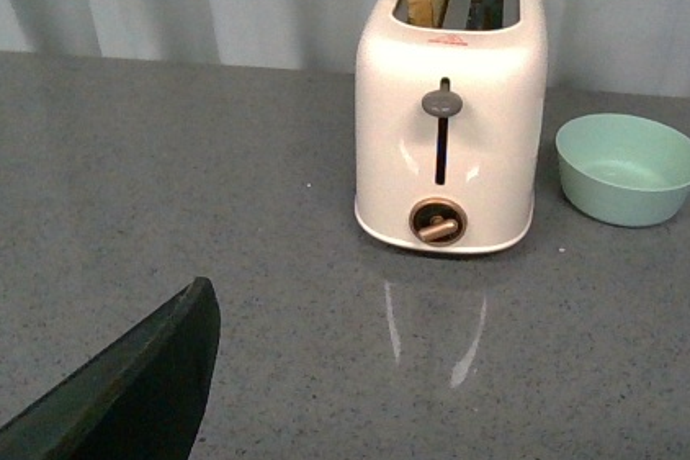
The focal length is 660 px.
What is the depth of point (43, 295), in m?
0.44
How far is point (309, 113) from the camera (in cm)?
67.6
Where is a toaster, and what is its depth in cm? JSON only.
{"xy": [450, 97], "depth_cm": 38.3}
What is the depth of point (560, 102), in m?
0.72
